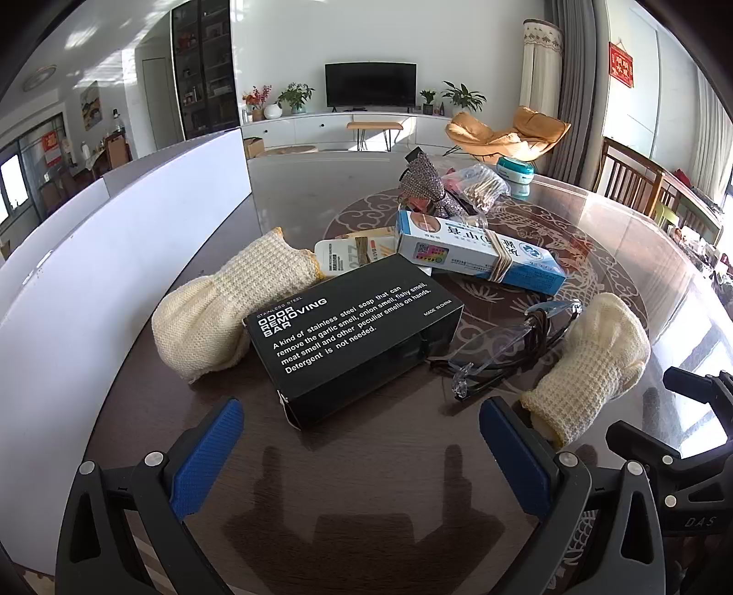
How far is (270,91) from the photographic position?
2363mm

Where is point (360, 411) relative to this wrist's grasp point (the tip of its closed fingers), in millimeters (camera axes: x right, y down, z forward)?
(-1, 18, 22)

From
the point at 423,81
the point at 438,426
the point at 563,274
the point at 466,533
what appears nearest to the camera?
the point at 466,533

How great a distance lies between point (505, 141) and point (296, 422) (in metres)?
1.958

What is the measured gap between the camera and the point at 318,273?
7.84 inches

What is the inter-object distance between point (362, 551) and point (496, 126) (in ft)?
10.484

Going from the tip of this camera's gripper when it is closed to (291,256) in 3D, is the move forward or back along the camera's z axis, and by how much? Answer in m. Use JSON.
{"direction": "forward", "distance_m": 0.063}

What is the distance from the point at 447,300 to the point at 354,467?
10.6 cm

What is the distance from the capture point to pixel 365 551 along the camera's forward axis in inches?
3.88

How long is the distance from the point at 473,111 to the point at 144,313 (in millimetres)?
3098

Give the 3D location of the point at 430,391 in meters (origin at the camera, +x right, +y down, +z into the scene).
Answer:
(0.040, 0.044, 0.159)

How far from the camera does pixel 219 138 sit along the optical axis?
0.273 metres

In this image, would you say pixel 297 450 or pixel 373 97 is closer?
pixel 297 450

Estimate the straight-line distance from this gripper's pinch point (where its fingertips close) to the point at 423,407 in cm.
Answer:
4.5

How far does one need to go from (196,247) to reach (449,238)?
10.47 inches

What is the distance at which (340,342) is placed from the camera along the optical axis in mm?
140

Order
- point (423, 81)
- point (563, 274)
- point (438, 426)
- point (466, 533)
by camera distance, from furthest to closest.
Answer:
1. point (423, 81)
2. point (563, 274)
3. point (438, 426)
4. point (466, 533)

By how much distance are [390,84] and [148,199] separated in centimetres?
307.7

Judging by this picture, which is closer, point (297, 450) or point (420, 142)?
point (297, 450)

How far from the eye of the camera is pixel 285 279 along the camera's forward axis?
186 mm

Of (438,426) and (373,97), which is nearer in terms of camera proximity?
(438,426)

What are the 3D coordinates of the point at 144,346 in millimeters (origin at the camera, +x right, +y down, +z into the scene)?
(-179, 24, 182)

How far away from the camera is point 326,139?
2636mm

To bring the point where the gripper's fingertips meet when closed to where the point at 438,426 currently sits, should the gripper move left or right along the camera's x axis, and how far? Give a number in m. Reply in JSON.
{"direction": "right", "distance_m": 0.042}

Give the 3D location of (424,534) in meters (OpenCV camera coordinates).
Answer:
(0.030, 0.104, 0.104)

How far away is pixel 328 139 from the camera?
2.633 m

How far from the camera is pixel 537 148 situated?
4.735 ft
